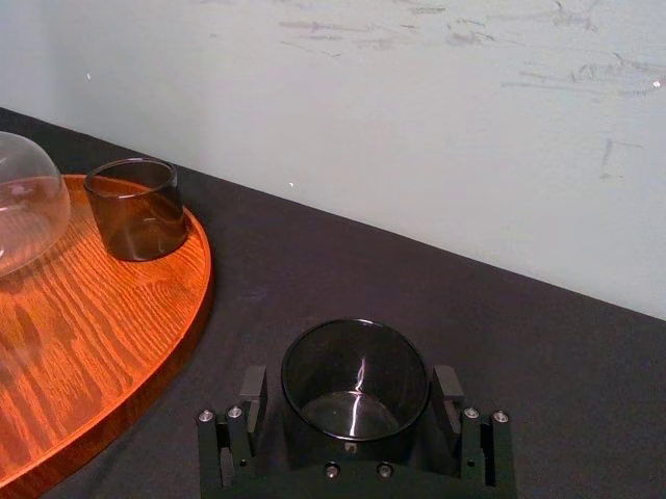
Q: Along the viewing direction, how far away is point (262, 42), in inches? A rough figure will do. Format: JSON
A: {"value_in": 14}
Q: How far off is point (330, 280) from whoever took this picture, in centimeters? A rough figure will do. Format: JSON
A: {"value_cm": 32}
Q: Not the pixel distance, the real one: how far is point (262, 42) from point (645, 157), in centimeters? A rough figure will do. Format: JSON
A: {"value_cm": 31}
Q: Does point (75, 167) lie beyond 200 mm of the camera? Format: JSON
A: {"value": true}
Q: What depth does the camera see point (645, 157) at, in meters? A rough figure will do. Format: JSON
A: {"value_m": 0.27}
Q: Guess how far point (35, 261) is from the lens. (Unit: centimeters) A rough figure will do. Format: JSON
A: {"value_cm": 32}
